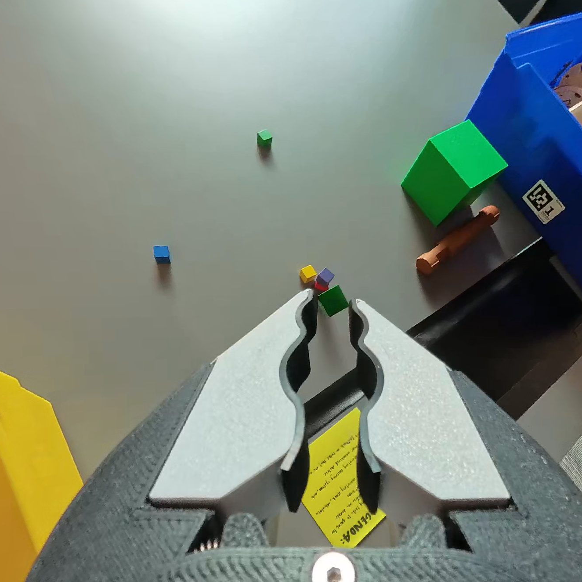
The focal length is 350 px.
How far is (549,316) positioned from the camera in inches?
13.46

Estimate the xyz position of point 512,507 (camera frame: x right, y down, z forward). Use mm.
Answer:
(39, 39, 53)

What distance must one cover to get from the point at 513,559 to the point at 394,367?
0.164ft

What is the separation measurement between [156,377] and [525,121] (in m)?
0.417

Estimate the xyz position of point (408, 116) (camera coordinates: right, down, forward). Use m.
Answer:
(0.141, -0.197, 0.427)

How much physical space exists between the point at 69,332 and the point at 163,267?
8.0 centimetres

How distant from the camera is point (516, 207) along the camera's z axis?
398 mm

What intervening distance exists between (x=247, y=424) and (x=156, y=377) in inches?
8.33

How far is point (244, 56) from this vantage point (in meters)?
0.418

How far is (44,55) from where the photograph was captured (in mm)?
373

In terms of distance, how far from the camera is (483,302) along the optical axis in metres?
0.337

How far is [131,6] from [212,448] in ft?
1.570

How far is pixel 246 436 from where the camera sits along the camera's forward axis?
0.074m

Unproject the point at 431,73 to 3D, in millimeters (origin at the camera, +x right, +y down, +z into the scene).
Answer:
(183, -268, 467)

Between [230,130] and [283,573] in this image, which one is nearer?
[283,573]

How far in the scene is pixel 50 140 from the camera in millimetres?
337

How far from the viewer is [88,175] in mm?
330

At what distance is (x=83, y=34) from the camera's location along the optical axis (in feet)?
1.283

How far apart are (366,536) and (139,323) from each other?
233mm
